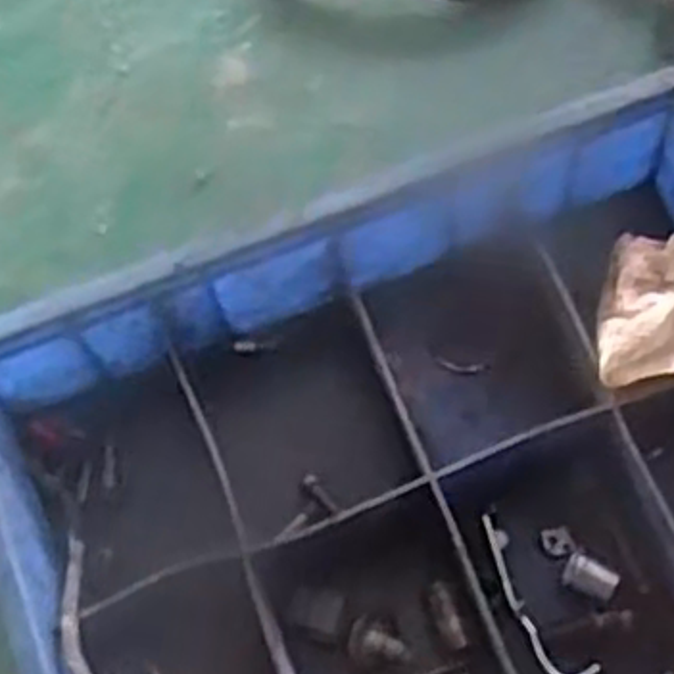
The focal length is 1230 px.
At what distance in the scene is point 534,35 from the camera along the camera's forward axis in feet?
2.659

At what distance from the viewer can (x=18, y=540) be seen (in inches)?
24.57

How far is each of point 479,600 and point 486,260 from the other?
206 millimetres

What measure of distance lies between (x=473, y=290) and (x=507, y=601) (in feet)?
0.623

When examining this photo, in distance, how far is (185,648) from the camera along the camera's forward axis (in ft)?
2.156

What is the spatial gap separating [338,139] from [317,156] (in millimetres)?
18

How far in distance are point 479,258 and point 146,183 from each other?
8.45 inches

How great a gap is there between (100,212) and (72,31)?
0.136 meters

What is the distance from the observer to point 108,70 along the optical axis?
0.821 metres

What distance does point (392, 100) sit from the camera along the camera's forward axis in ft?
2.623

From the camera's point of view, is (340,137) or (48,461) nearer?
(48,461)

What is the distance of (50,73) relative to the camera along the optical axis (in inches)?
32.50

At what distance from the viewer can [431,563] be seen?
651 mm

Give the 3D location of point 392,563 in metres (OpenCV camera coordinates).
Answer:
(0.030, 0.121, 0.651)

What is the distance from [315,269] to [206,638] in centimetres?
21.1

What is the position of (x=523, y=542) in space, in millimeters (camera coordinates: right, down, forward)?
(104, 114, 677)

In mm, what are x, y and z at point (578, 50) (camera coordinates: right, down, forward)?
(156, -183, 804)

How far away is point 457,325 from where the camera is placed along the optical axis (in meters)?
0.732

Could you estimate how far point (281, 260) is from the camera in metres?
0.677
